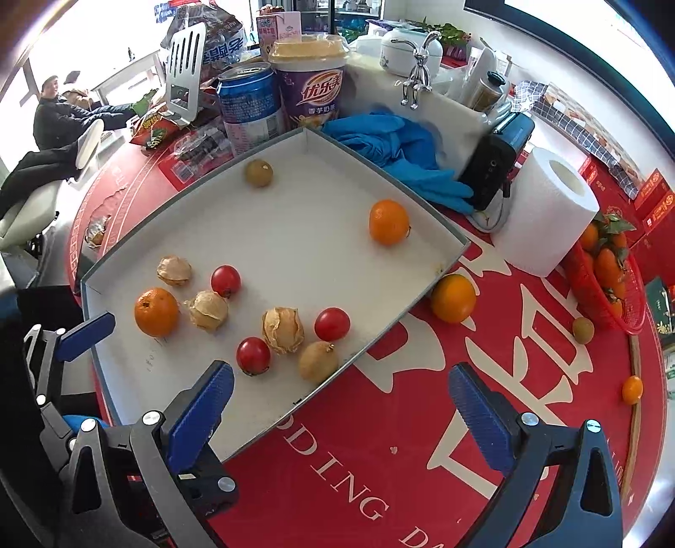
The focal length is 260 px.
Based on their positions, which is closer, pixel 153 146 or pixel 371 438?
pixel 371 438

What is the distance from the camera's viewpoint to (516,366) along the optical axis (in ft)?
0.563

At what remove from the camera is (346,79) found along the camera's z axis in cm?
22.2

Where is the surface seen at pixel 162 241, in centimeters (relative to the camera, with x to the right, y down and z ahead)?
(-17.6, -4.6, 21.1)

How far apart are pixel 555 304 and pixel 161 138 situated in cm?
55.2

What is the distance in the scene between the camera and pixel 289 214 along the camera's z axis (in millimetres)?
225

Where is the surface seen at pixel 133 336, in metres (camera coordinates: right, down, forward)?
(-0.179, 0.042, 0.170)

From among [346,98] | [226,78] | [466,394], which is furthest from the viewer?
[346,98]

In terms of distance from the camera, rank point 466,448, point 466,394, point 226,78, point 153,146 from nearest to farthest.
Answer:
1. point 466,394
2. point 466,448
3. point 226,78
4. point 153,146

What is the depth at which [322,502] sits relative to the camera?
13.0cm

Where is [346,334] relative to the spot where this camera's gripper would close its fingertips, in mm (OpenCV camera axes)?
(3, -5, 41)

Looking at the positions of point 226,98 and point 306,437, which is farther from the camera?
point 226,98

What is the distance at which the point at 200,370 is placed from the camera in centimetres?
16.3

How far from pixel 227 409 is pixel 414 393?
0.426 feet

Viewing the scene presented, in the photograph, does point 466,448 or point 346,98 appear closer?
point 466,448

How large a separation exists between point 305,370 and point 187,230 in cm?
17.9

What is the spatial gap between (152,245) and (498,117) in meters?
0.372

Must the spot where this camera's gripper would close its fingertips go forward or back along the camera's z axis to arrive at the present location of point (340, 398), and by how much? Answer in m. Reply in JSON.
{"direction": "forward", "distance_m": 0.034}

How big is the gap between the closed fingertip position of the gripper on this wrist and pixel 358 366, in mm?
48

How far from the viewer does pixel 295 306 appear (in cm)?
18.9

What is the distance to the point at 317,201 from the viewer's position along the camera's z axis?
0.233m

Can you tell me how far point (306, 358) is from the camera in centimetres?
15.0

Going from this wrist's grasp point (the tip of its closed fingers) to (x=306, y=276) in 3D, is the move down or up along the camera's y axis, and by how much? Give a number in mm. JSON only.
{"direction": "up", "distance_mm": 45}

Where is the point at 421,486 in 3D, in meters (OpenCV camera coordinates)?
(0.056, 0.137, 0.134)

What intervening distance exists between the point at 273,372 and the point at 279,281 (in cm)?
7.0

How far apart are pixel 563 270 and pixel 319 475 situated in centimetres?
31.4

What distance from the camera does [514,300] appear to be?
0.198m
